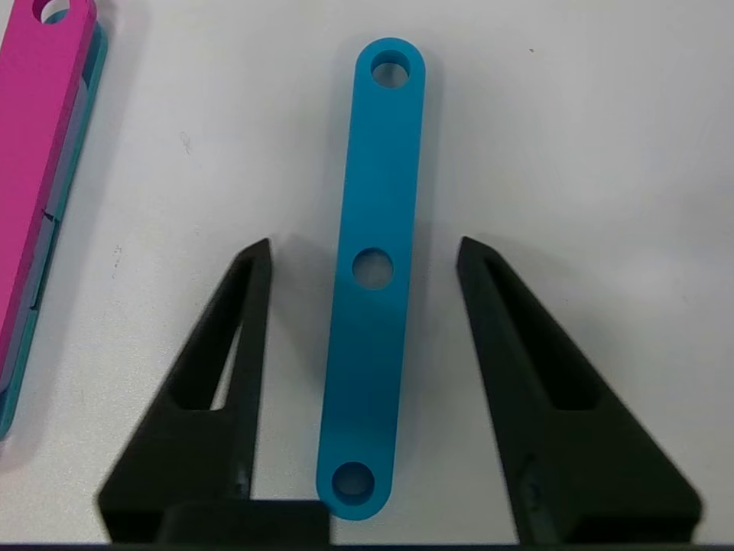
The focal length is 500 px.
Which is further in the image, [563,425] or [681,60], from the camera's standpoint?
[681,60]

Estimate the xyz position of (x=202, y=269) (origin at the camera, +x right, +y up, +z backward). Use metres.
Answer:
(-0.040, 0.001, -0.120)

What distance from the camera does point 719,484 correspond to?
0.400 ft

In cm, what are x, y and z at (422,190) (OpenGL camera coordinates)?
(1.3, 2.1, -12.5)

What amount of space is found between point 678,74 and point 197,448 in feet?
0.46

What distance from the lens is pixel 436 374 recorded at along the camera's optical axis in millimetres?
120

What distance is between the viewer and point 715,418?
0.12 m

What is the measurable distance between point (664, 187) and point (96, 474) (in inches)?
6.09

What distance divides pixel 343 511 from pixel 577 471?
0.170ft

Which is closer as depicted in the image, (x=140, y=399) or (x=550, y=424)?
(x=550, y=424)

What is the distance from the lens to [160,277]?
11.9 centimetres

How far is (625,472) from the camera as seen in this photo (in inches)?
3.14

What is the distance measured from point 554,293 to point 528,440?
0.147 ft

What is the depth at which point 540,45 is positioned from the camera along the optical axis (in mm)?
130

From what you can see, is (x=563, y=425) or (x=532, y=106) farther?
(x=532, y=106)

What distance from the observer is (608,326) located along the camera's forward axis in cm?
12.4

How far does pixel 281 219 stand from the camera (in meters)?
0.12

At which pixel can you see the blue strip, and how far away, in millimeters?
[371, 291], 114 millimeters
